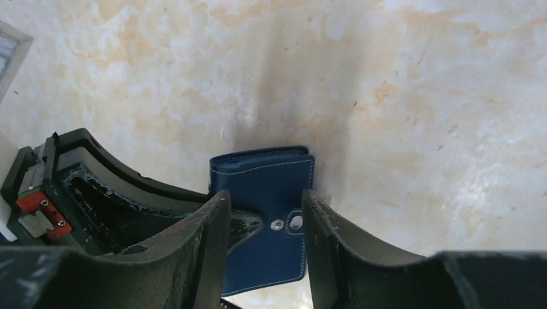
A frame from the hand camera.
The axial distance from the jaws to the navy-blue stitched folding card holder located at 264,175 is 27 millimeters.
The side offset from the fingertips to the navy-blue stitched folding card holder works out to 2 millimeters left.
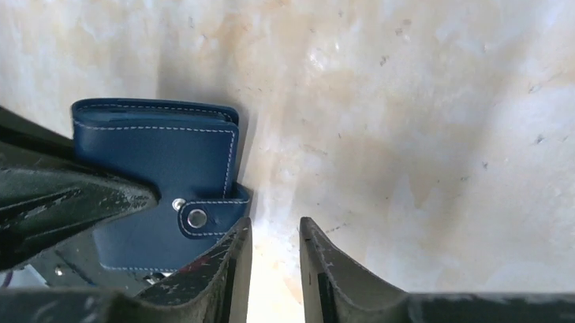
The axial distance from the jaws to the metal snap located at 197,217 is 19 millimeters.
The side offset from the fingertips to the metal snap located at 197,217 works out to 42 millimeters left.
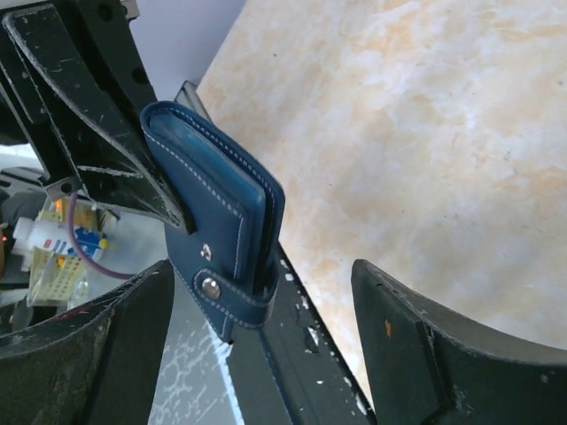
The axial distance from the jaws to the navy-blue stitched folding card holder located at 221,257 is 9 millimeters.
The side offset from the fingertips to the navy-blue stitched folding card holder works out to 17 millimeters left.
